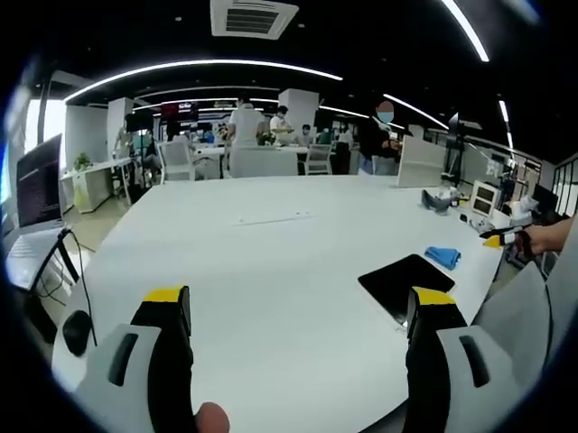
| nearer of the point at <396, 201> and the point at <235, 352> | the point at <235, 352> |
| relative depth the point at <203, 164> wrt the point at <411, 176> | 936 millimetres |
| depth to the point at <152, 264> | 384 millimetres |
